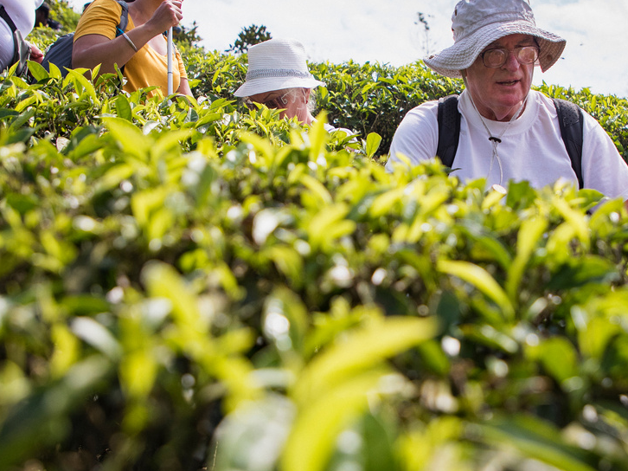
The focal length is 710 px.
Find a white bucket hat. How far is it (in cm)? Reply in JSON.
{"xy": [490, 28], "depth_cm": 175.4}
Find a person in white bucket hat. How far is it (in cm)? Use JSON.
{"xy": [509, 108], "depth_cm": 179.2}
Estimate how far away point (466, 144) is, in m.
1.792
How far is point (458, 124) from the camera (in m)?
1.802
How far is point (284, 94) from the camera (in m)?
2.375
